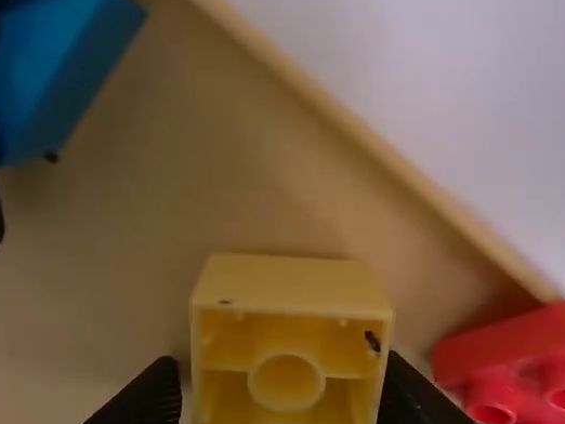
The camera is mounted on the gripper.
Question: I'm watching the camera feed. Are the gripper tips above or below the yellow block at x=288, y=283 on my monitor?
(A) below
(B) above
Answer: A

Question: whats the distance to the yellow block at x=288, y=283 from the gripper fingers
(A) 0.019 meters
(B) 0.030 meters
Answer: B

